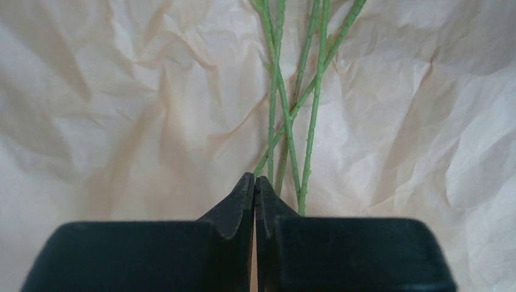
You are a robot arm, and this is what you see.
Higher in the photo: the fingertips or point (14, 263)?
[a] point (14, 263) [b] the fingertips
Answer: b
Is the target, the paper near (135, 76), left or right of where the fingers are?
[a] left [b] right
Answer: a
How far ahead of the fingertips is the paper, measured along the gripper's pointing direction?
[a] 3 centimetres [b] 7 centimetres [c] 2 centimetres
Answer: b
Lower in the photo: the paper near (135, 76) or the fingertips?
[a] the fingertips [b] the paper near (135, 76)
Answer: a
